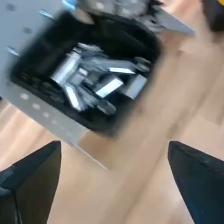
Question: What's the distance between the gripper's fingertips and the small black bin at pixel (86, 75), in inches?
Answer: I'd put it at 4.1 in.

